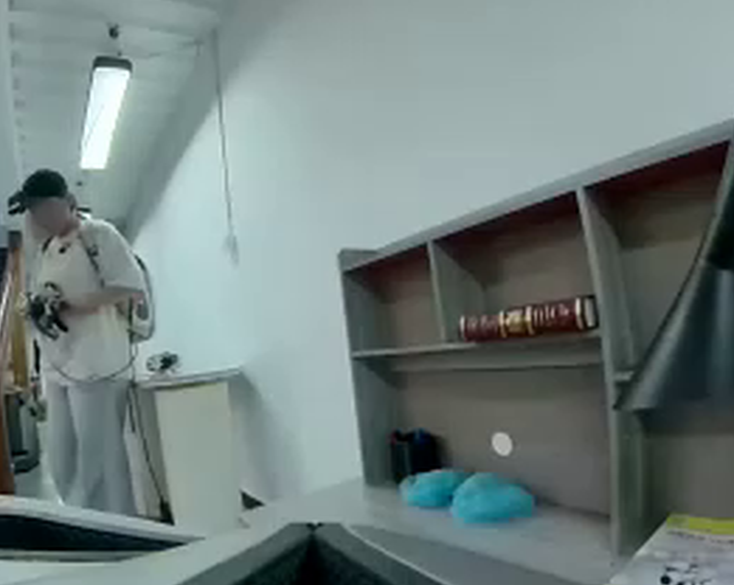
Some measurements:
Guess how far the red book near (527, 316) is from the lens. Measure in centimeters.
That's 62.8cm.
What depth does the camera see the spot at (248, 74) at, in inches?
I'd say 70.8in.
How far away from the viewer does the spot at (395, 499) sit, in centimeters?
Roughly 88.7cm.
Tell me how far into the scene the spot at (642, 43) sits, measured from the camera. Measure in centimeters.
It's 62.6cm away.
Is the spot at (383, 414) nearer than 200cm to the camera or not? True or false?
True.
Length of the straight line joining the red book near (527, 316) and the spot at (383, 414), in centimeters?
Best guess: 54.8cm.
